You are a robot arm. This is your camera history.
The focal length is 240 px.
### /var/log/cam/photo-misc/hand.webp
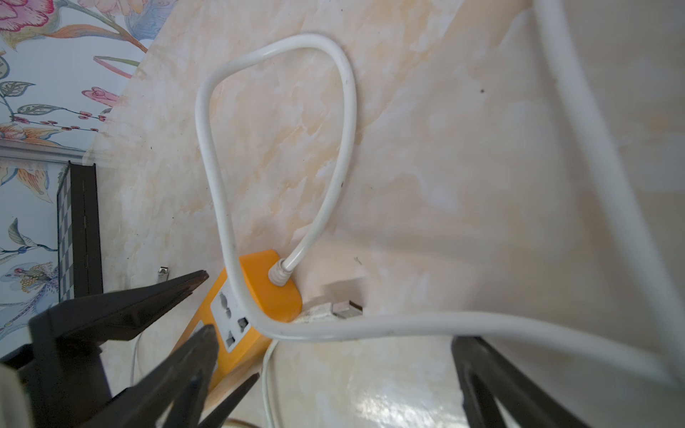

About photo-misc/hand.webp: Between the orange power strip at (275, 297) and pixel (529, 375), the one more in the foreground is pixel (529, 375).
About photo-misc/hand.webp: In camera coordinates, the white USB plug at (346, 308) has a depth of 13.4cm.
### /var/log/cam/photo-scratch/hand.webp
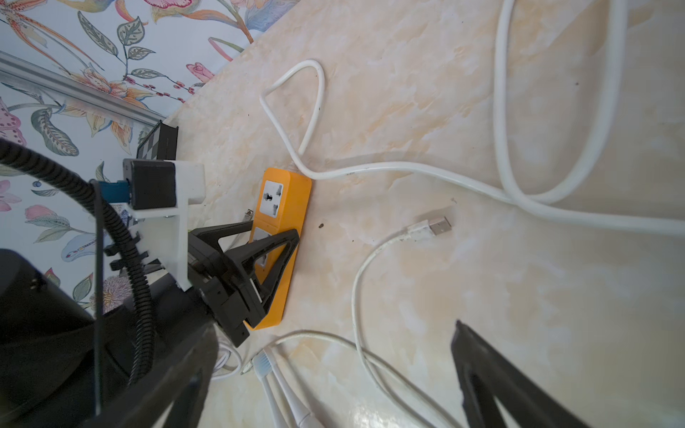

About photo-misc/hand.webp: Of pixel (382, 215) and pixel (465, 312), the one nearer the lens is pixel (465, 312).
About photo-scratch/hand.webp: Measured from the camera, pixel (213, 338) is 9.4cm away.
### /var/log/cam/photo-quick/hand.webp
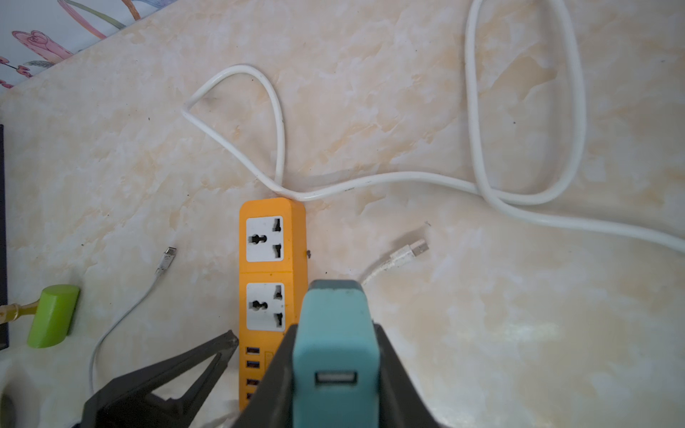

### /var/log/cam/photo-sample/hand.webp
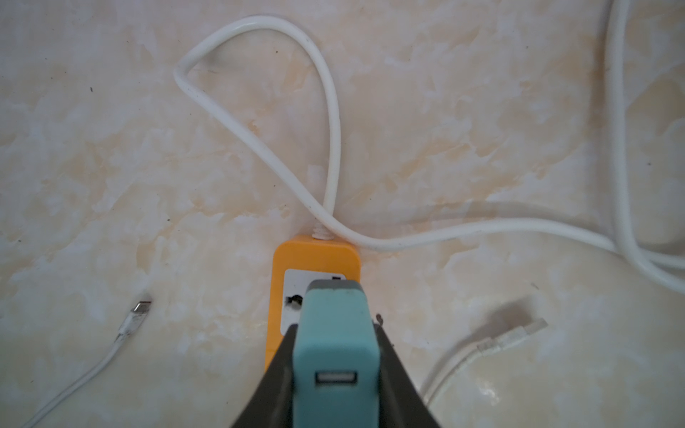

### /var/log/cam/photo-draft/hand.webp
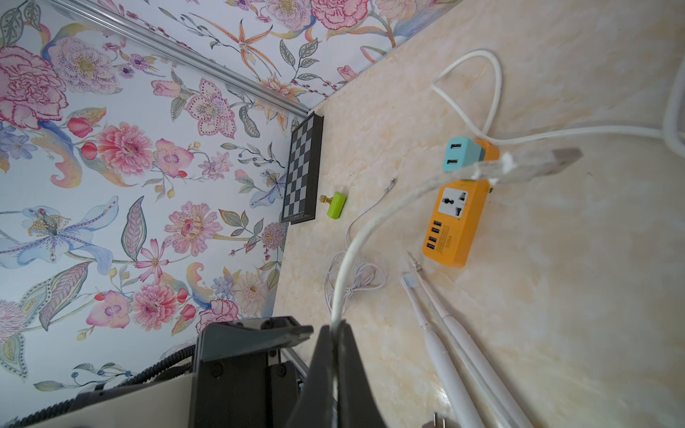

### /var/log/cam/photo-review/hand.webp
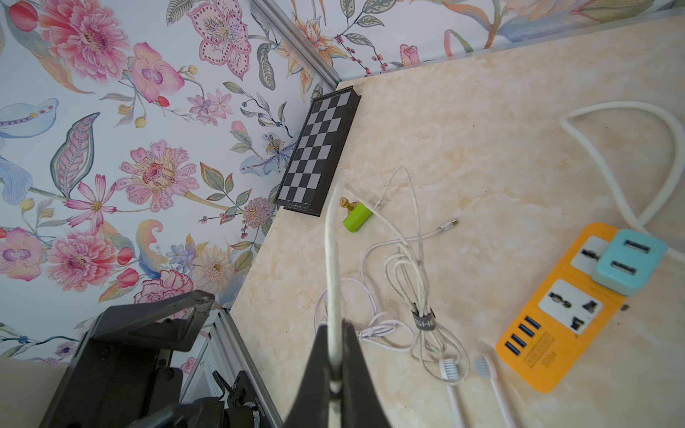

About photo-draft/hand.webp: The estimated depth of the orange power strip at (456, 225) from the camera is 31.1cm.
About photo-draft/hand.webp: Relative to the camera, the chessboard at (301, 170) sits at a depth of 74.1cm.
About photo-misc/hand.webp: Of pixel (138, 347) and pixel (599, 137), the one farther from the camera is pixel (138, 347).
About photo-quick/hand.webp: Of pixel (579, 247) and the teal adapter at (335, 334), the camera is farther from pixel (579, 247).
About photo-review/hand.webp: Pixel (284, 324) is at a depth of 51.1cm.
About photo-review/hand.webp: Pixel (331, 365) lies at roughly 7.7cm from the camera.
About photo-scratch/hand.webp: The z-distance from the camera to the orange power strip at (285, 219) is 23.8cm.
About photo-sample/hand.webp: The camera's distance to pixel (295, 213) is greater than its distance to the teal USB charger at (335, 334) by 8.9cm.
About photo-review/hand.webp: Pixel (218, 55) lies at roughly 57.3cm from the camera.
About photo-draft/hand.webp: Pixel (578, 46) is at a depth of 26.7cm.
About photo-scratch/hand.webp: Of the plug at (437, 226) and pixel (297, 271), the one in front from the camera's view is the plug at (437, 226).
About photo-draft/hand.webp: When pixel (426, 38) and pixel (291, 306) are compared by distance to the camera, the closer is pixel (426, 38).
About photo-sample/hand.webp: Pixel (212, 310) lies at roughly 16.5cm from the camera.
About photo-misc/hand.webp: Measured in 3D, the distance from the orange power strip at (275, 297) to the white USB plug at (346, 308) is 4.4cm.
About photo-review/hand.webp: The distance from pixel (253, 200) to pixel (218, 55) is 35.0cm.
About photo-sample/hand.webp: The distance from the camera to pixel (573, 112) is 15.0cm.
